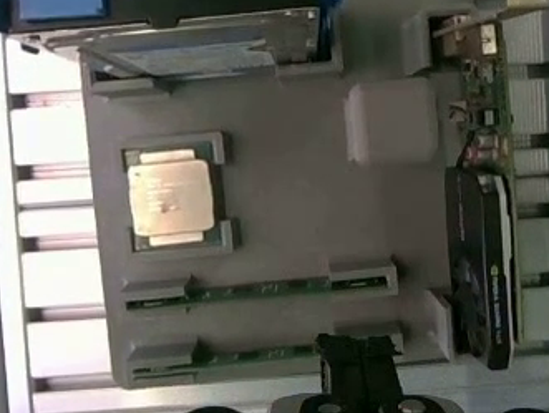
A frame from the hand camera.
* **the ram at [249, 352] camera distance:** 0.369 meters
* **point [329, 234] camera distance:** 0.360 meters
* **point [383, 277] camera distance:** 0.345 meters
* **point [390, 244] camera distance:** 0.359 meters
